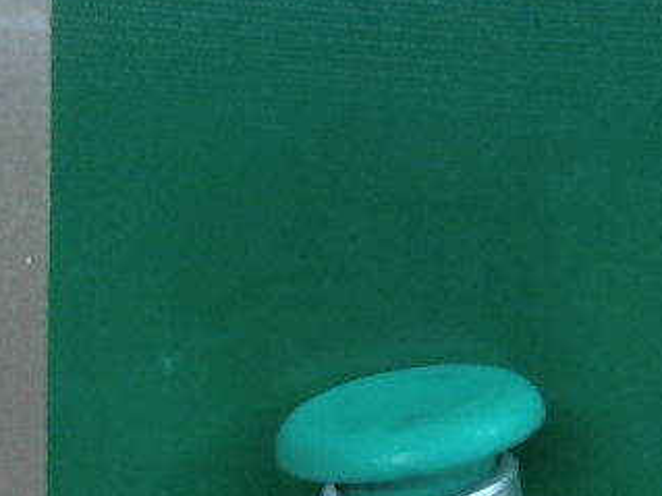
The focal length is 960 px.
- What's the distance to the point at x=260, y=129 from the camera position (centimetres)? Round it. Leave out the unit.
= 15
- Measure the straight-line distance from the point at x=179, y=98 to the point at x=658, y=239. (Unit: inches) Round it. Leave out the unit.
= 3
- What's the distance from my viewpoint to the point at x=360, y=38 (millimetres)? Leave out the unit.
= 147
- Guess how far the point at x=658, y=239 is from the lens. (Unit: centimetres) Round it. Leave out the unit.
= 15
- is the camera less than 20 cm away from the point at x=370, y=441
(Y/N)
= Y
